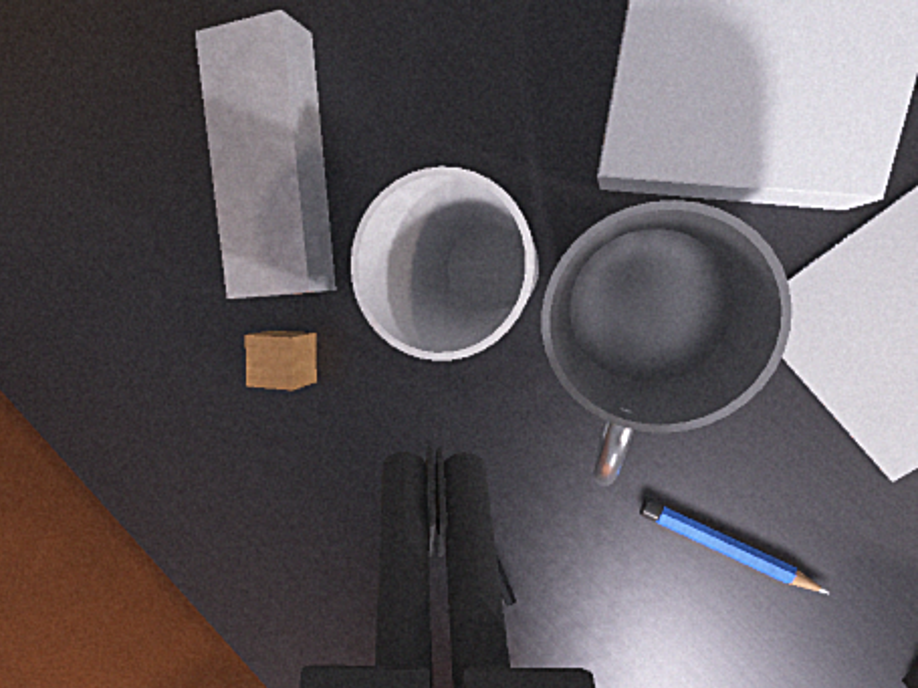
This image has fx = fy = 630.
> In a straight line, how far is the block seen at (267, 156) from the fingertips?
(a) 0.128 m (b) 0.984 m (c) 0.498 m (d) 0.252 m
d
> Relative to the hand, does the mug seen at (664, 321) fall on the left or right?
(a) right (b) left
a
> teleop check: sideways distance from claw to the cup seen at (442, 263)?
0.014 m right
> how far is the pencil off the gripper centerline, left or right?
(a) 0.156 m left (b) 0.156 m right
b
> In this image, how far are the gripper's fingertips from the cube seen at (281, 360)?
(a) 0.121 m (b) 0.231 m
b
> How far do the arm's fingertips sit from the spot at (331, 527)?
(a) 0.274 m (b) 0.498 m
a
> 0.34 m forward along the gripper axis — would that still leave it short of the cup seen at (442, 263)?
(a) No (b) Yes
a
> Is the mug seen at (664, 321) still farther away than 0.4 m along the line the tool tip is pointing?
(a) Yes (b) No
b
